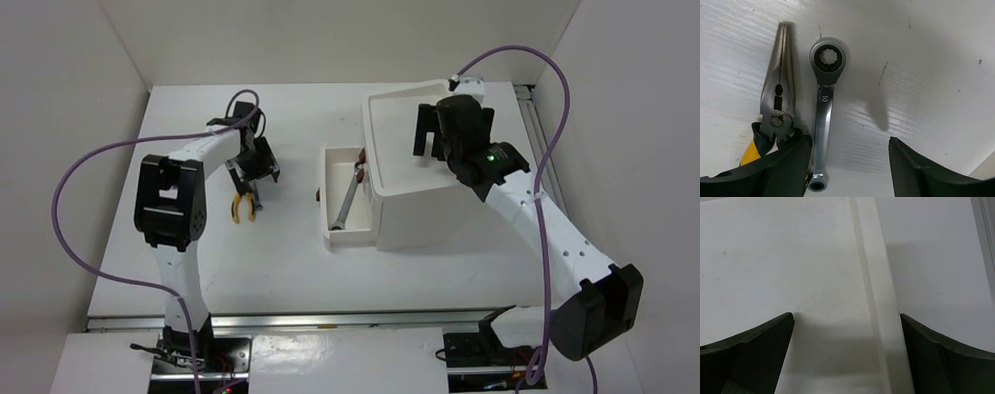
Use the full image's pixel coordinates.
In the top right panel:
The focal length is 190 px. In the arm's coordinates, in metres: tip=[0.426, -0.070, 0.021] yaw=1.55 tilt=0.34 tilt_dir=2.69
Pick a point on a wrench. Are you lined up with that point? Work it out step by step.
Wrench: pixel (821, 117)
Going straight down, the gripper lands at: (847, 135)
Error right in the picture ~ -0.017 m
Error up in the picture ~ 0.022 m
Picture right, in the arm's axes = (cos(yaw), sin(yaw)) = (cos(1.55), sin(1.55)) = (0.021, 1.000)
Picture up, in the arm's axes = (-sin(yaw), cos(yaw)) = (-1.000, 0.021)
Move = error right * picture right + error up * picture up = -0.017 * (0.021, 1.000) + 0.022 * (-1.000, 0.021) = (-0.022, -0.017) m
Target = tip + move = (0.426, -0.070) + (-0.022, -0.017) = (0.404, -0.087) m
Length of the move = sqrt((-0.022)**2 + (-0.017)**2) = 0.028 m
Lined up (within 0.02 m)? 0.028 >= 0.02, so no
